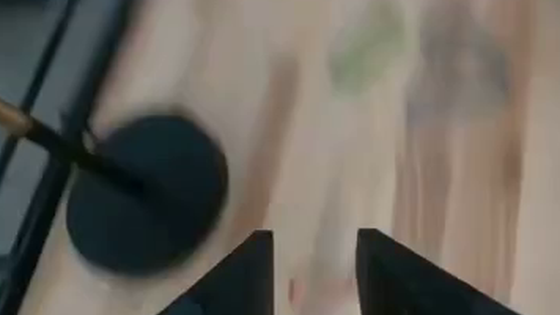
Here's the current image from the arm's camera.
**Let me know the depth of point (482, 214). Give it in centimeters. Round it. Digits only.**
34

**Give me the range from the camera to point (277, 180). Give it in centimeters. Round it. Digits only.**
41

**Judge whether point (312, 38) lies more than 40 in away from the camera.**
nope

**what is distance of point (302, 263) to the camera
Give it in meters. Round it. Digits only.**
0.37

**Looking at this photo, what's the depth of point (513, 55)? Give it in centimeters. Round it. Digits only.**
37

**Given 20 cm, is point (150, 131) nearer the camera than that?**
nope

